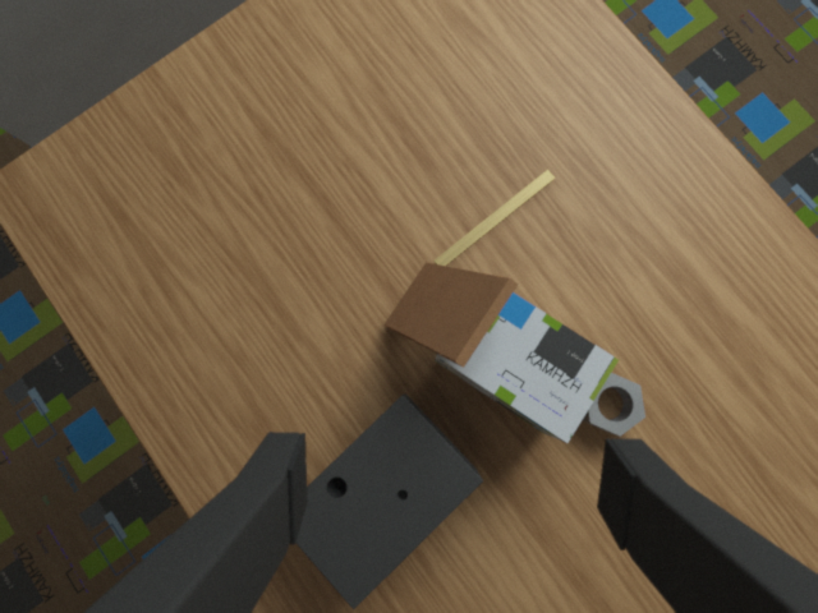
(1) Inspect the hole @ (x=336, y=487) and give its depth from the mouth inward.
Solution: 2.4 cm
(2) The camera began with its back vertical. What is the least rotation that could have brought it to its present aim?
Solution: 81°
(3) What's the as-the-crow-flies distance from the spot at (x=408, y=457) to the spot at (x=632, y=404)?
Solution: 16.4 cm
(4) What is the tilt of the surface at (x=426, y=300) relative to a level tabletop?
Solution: 60°
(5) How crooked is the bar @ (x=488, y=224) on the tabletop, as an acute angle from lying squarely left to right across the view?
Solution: 39°
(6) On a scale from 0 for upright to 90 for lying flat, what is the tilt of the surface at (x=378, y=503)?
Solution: 90°
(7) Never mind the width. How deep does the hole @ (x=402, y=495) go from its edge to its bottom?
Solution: 0.5 cm
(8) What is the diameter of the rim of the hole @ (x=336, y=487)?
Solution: 1.3 cm
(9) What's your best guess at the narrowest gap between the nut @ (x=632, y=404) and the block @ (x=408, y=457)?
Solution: 8.6 cm
